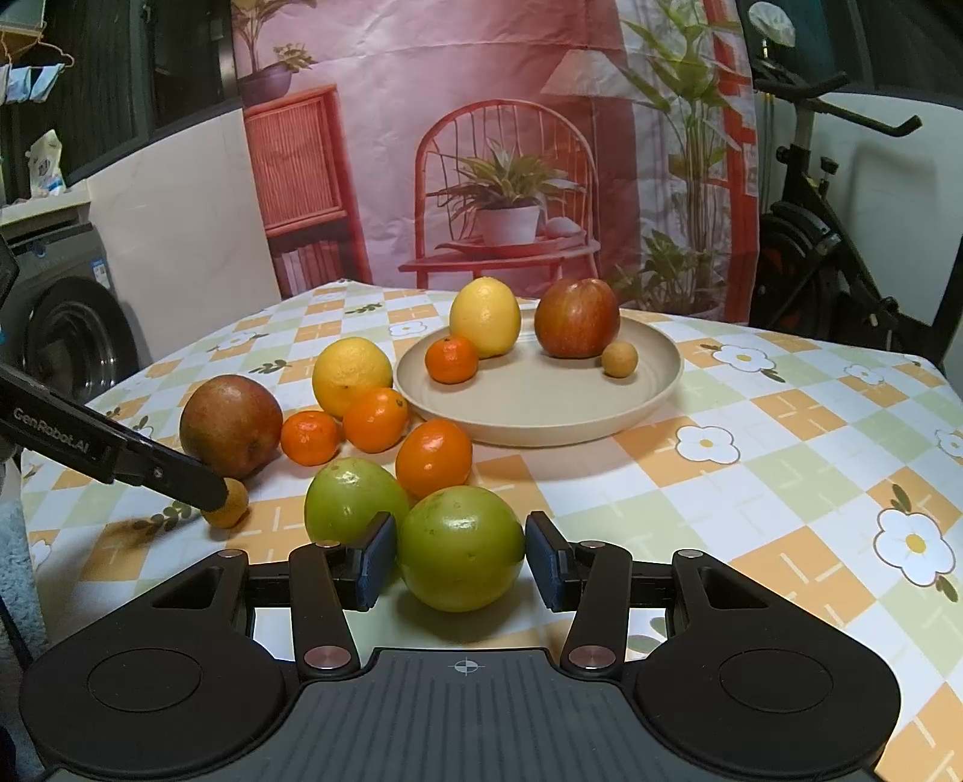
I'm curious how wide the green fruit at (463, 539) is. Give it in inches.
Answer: about 1.6 in
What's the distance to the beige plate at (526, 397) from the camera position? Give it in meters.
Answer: about 0.296 m
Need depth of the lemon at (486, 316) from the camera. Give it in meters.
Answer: about 0.330 m
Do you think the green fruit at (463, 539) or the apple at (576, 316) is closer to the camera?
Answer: the green fruit
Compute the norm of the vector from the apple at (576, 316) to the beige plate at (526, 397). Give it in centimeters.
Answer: about 7.2 cm
